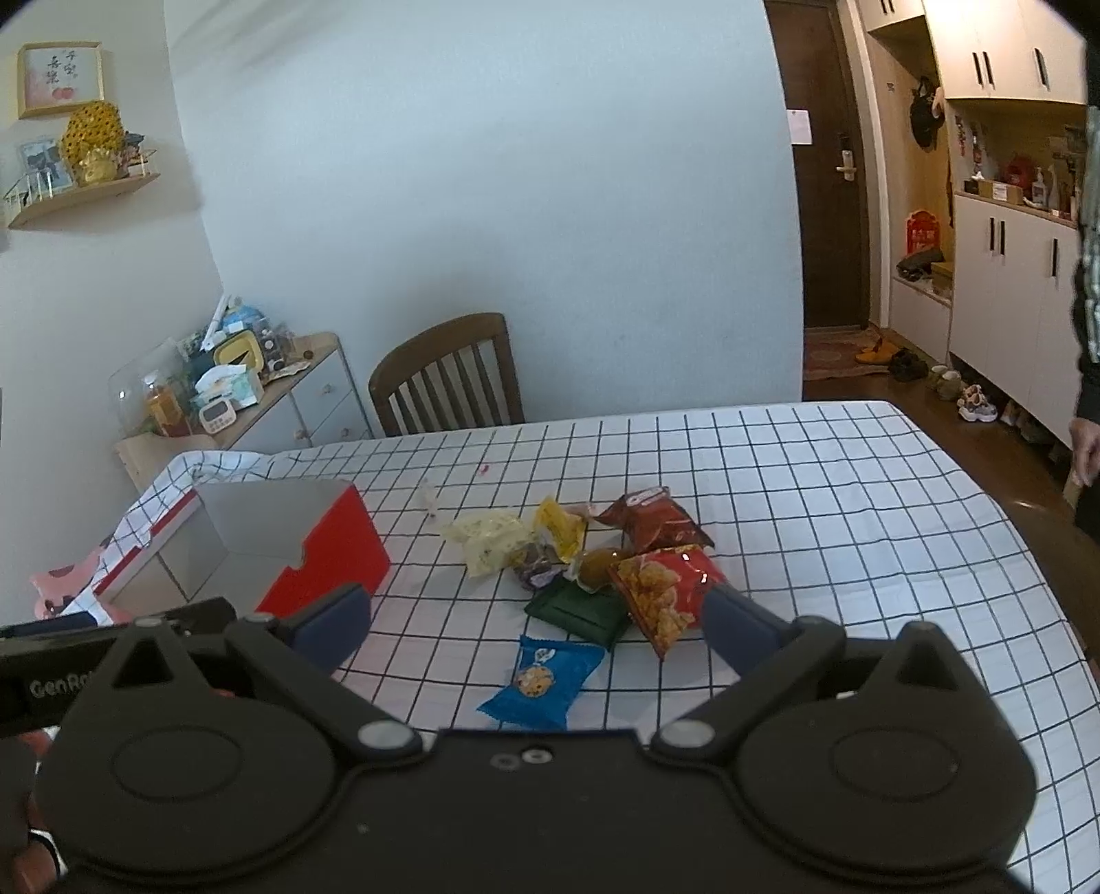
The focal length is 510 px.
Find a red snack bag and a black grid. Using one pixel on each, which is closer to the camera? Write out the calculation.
Red snack bag: at (662, 584), depth ≈ 35.7 cm
Black grid: at (834, 510), depth ≈ 45.9 cm
Compare the depths: 35.7 < 45.9
Closer: red snack bag
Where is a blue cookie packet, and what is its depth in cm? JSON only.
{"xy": [551, 672], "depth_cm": 34.5}
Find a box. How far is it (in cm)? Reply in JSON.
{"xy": [273, 547], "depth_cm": 56.4}
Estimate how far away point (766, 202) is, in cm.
105.6
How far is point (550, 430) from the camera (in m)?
0.704
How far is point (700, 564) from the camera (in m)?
0.371
